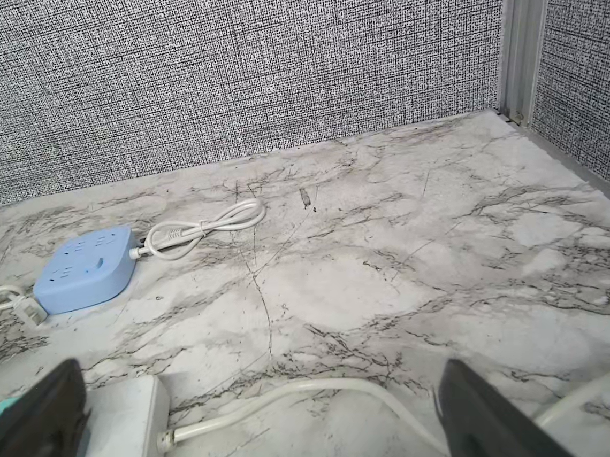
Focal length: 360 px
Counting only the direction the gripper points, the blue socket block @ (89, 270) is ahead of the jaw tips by 24.7 centimetres.
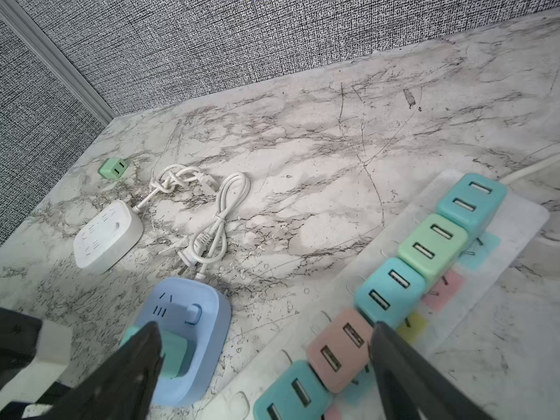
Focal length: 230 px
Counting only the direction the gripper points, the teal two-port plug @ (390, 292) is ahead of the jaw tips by 4.6 centimetres.
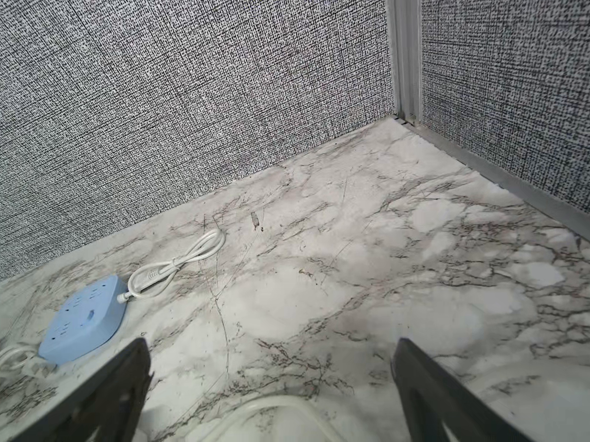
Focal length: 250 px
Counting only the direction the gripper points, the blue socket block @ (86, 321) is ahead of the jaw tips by 16.7 centimetres.
